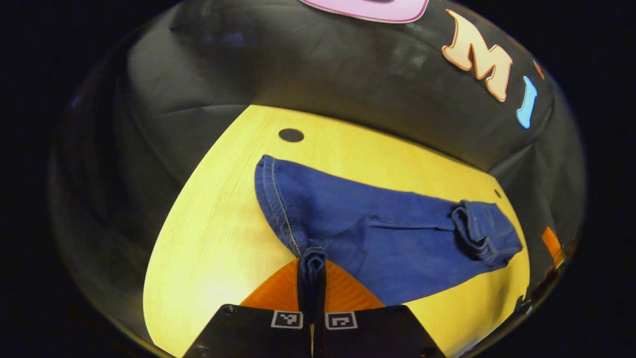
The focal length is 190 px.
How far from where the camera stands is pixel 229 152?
0.308 metres

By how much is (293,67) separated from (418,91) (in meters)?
0.310

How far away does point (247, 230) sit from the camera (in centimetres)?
20.7

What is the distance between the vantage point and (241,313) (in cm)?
5.5

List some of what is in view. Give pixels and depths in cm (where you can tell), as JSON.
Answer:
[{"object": "bunched waist", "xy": [486, 232]}, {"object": "stitched cuff hem", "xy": [273, 200]}, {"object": "yellow wooden table", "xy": [208, 249], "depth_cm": 17.4}]

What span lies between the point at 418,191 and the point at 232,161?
1.253ft

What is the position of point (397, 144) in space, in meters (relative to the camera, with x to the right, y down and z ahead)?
(0.228, -0.115, 0.479)

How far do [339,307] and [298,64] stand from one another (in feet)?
1.479

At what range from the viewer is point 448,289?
0.188 meters

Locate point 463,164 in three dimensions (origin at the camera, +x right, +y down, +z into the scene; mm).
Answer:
(577, -78, 554)

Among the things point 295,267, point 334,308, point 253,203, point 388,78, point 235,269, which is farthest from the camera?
point 388,78

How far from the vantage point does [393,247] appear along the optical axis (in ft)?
0.735

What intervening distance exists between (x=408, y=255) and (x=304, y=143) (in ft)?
0.996

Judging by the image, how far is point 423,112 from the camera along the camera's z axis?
416mm

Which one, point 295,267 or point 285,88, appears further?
point 285,88

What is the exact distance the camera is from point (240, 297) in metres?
0.144

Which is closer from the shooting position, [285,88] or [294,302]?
[294,302]

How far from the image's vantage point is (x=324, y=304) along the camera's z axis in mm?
75
